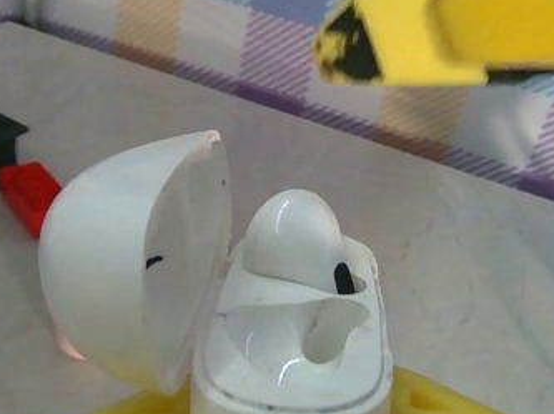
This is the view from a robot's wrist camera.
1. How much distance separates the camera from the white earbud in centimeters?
approximately 7.9 cm
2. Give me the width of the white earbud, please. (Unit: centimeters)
approximately 1.2 cm
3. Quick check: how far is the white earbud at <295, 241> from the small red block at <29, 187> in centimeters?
approximately 43.0 cm
